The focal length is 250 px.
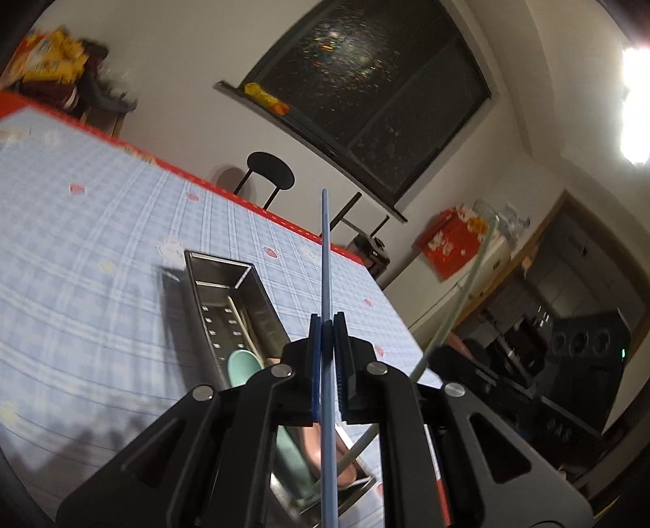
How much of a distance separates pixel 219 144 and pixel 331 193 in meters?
0.732

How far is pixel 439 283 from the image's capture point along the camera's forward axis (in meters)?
1.770

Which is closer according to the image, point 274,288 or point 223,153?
point 274,288

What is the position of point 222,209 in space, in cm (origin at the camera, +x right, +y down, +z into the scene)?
(-19.9, -9.8, 44.9)

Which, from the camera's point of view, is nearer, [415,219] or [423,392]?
[423,392]

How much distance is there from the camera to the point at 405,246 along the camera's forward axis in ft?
6.897

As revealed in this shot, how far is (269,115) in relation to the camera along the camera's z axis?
1058mm

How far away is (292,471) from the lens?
0.475ft

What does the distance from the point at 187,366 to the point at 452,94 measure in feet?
6.927

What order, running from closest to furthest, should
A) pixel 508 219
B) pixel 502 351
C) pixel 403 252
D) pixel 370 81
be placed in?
1. pixel 370 81
2. pixel 508 219
3. pixel 403 252
4. pixel 502 351

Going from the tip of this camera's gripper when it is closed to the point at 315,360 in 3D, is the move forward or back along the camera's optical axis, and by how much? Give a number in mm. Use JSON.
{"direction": "back", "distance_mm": 44}

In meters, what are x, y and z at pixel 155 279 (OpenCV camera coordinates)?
(-0.186, 0.020, 0.229)

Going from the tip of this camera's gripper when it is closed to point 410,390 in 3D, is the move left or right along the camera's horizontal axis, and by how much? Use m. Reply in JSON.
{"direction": "right", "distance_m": 0.027}

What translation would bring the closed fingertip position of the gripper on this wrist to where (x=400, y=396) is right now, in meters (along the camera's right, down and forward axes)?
(0.023, 0.006, -0.066)

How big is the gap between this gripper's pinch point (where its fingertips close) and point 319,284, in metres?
0.364

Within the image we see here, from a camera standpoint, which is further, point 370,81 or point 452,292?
point 452,292

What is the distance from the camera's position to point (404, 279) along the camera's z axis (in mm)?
2021

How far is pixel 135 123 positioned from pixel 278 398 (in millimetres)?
1308

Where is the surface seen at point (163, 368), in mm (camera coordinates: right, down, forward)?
(-139, 92, 167)

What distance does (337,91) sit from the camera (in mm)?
1198

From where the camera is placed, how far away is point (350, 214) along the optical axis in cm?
166.4

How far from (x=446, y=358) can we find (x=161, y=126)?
4.283 ft

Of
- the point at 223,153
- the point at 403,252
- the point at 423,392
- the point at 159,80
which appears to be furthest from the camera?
the point at 403,252

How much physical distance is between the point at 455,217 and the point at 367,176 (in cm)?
82.2

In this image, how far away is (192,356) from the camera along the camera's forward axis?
7.84 inches

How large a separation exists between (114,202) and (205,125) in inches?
37.55

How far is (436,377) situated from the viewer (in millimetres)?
512
